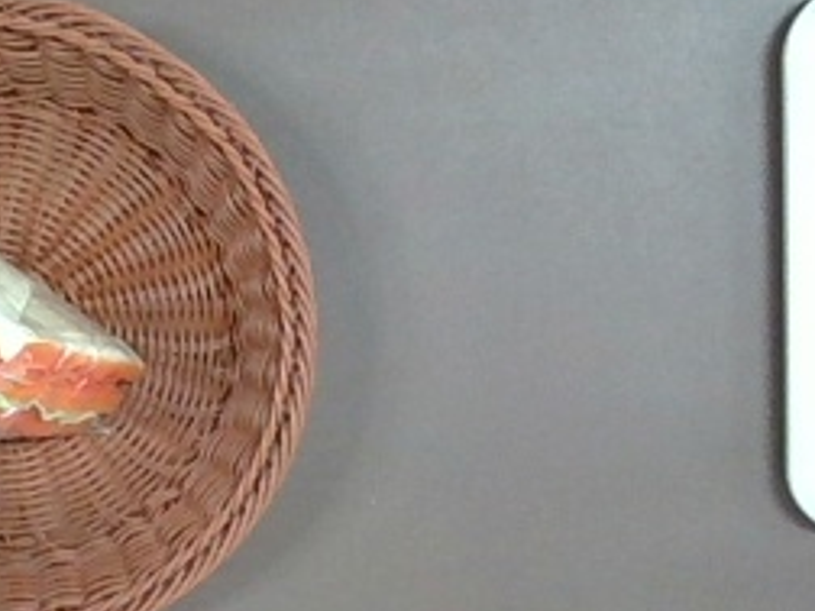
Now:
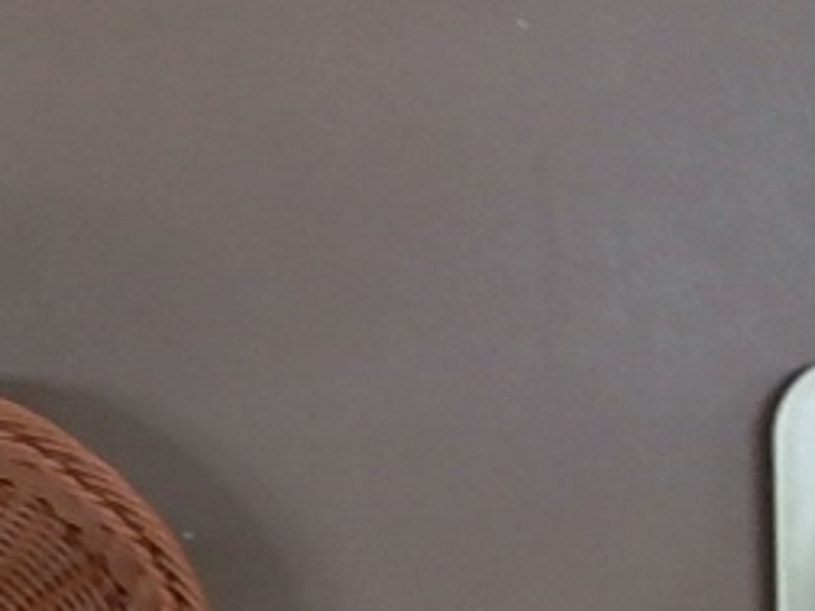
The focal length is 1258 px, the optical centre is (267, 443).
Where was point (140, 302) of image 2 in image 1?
out of view
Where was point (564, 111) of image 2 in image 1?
out of view
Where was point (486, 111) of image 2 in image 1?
out of view
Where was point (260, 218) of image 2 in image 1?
out of view
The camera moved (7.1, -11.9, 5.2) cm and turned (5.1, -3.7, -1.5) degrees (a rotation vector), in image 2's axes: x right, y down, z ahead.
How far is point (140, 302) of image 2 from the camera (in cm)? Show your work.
Same point in image 1: out of view, so can't triangulate
Depth by eye ≈ 54.8 cm
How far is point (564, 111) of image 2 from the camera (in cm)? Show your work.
Same point in image 1: out of view, so can't triangulate
Depth by eye ≈ 53.6 cm
